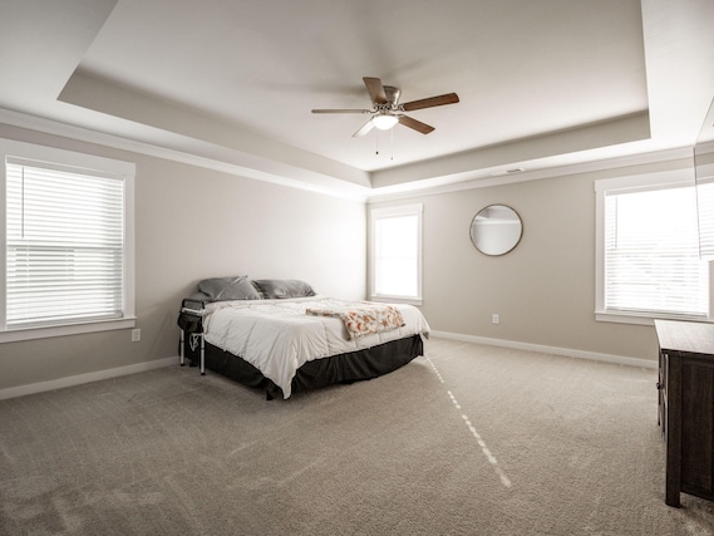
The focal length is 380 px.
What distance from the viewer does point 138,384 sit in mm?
3525

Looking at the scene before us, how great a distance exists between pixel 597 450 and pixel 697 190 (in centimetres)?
199

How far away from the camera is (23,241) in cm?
323

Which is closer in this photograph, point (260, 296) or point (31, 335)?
point (31, 335)

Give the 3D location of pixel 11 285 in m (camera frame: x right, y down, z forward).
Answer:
(-2.93, 0.15, 3.18)

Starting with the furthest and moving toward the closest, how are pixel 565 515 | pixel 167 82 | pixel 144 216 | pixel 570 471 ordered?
pixel 144 216 → pixel 167 82 → pixel 570 471 → pixel 565 515

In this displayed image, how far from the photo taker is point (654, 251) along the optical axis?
4264 millimetres

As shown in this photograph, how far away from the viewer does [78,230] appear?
11.7 ft

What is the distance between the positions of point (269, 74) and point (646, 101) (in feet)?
11.0

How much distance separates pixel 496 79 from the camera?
3.11 meters

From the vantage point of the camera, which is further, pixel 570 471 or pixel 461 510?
pixel 570 471

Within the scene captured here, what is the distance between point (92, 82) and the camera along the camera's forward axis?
119 inches

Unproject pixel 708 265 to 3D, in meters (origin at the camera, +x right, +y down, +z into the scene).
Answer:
(3.52, -0.03, 3.93)

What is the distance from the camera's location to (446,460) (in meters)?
2.25

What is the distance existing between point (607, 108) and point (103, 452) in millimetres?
4908

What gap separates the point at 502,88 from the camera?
10.7 ft

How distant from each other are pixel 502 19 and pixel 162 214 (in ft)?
11.9

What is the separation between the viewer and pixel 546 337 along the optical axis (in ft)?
16.2

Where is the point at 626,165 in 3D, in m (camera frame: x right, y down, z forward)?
(3.05, -1.17, 4.41)

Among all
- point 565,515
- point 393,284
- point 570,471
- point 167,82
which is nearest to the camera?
point 565,515

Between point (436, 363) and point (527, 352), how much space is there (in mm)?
1427

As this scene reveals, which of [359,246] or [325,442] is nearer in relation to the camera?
[325,442]

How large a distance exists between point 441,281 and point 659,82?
362 cm
